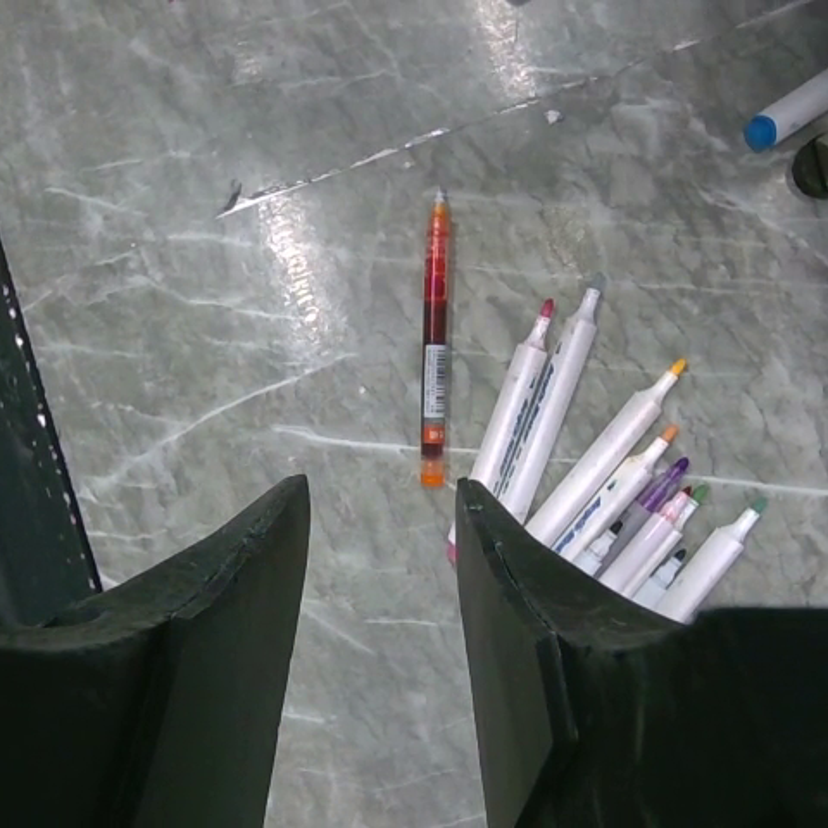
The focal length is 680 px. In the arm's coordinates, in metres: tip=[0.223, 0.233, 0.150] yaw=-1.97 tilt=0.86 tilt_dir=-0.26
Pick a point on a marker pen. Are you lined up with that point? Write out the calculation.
Marker pen: at (640, 409)
Spot straight below the gripper: (443, 447)
Error right in the image ≈ 0.078 m
Error up in the image ≈ 0.016 m
Image right, in the arm's axes = (cos(yaw), sin(yaw)) = (cos(-1.97), sin(-1.97)) = (-0.389, -0.921)
Image up, in the arm's axes = (-sin(yaw), cos(yaw)) = (0.921, -0.389)
Move = error right × image right + error up × image up = 0.078 × (-0.389, -0.921) + 0.016 × (0.921, -0.389) = (-0.016, -0.078) m
New position = tip + move = (0.223, 0.233) + (-0.016, -0.078) = (0.207, 0.155) m
Distance to move = √((-0.016)² + (-0.078)²) = 0.080 m
Lined up (within 0.02 m)? 0.080 ≥ 0.02, so no
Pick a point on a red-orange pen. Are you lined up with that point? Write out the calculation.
Red-orange pen: at (433, 370)
Spot straight below the gripper: (443, 447)
Error right in the image ≈ -0.004 m
Error up in the image ≈ 0.032 m
Image right, in the arm's axes = (cos(yaw), sin(yaw)) = (cos(-1.97), sin(-1.97)) = (-0.389, -0.921)
Image up, in the arm's axes = (-sin(yaw), cos(yaw)) = (0.921, -0.389)
Move = error right × image right + error up × image up = -0.004 × (-0.389, -0.921) + 0.032 × (0.921, -0.389) = (0.031, -0.009) m
New position = tip + move = (0.223, 0.233) + (0.031, -0.009) = (0.254, 0.224) m
Distance to move = √(0.031² + (-0.009)²) = 0.032 m
Lined up (within 0.02 m)? 0.032 ≥ 0.02, so no
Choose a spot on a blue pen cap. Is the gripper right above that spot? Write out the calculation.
Blue pen cap: at (759, 133)
Spot straight below the gripper: (443, 447)
Error right in the image ≈ 0.119 m
Error up in the image ≈ 0.121 m
Image right, in the arm's axes = (cos(yaw), sin(yaw)) = (cos(-1.97), sin(-1.97)) = (-0.389, -0.921)
Image up, in the arm's axes = (-sin(yaw), cos(yaw)) = (0.921, -0.389)
Move = error right × image right + error up × image up = 0.119 × (-0.389, -0.921) + 0.121 × (0.921, -0.389) = (0.065, -0.157) m
New position = tip + move = (0.223, 0.233) + (0.065, -0.157) = (0.288, 0.076) m
Distance to move = √(0.065² + (-0.157)²) = 0.170 m
Lined up (within 0.02 m)? 0.170 ≥ 0.02, so no
